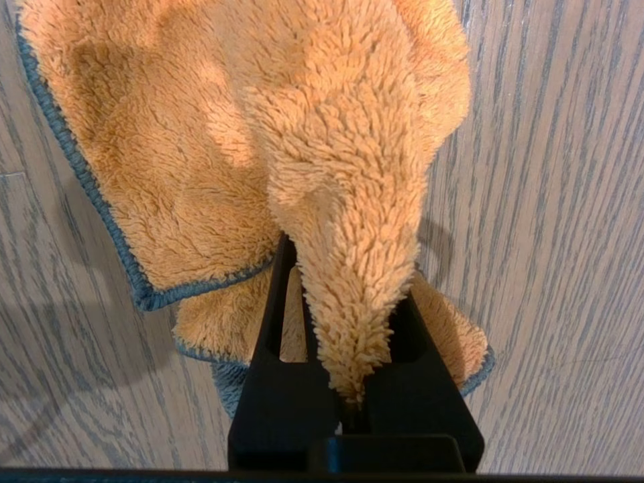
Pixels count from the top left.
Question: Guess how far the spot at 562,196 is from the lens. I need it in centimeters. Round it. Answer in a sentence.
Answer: It's about 18 cm away.

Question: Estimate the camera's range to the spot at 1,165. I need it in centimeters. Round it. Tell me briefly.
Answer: Around 12 cm.

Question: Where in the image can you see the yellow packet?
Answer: I can't tell, because I don't see any yellow packet.

